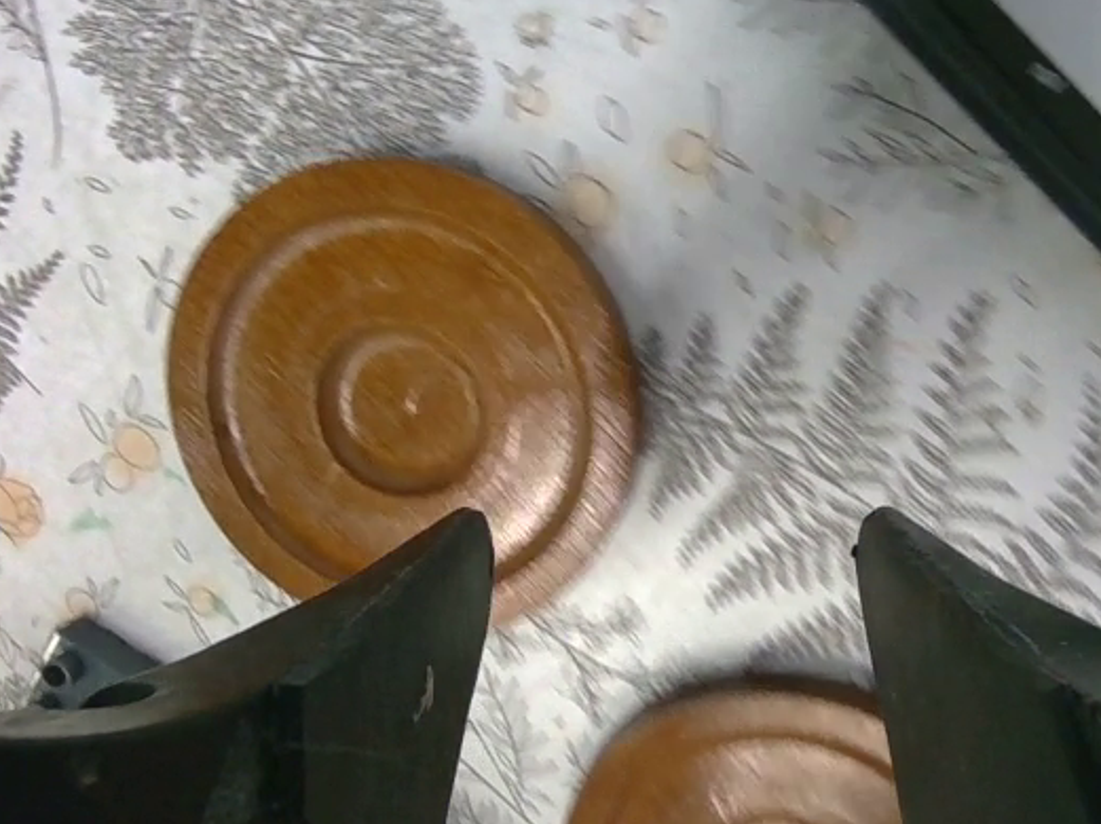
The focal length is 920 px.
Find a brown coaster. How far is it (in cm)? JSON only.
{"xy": [404, 383], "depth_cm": 20.4}
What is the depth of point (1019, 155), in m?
0.16
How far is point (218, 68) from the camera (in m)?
0.20
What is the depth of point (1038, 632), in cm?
9.1
